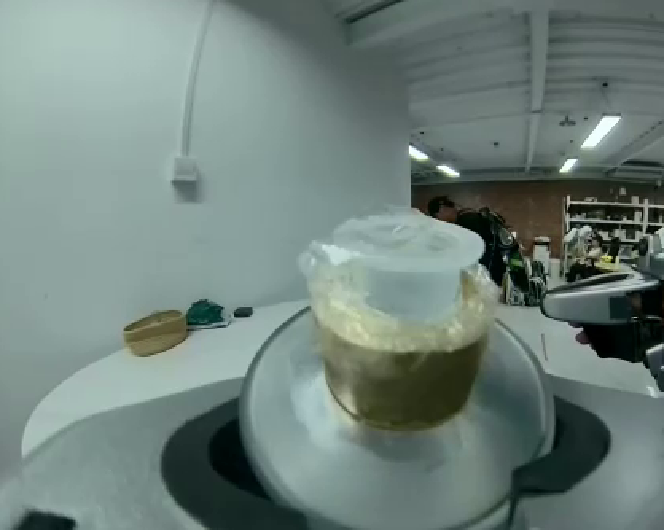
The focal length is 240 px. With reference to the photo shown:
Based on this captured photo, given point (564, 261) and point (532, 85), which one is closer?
point (532, 85)

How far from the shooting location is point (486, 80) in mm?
1782

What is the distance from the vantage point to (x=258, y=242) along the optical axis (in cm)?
115.7

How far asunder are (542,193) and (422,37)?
472.3 cm

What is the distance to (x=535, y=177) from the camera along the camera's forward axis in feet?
12.87

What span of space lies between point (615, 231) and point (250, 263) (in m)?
6.74

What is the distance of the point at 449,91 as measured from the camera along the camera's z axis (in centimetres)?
218.3

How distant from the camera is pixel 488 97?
83.45 inches

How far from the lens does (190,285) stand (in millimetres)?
942

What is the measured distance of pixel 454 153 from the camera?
421.1 centimetres

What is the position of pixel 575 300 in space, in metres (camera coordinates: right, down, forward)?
(0.186, 0.031, 0.127)

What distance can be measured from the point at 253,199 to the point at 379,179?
3.696 ft

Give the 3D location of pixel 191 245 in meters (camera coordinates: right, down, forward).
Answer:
(-0.558, -0.070, 0.934)

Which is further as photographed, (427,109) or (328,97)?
(427,109)

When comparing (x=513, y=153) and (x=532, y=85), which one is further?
(x=513, y=153)

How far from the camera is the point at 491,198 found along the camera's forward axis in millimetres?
4558

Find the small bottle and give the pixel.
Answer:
(403, 331)

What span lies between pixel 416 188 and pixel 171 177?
4921mm
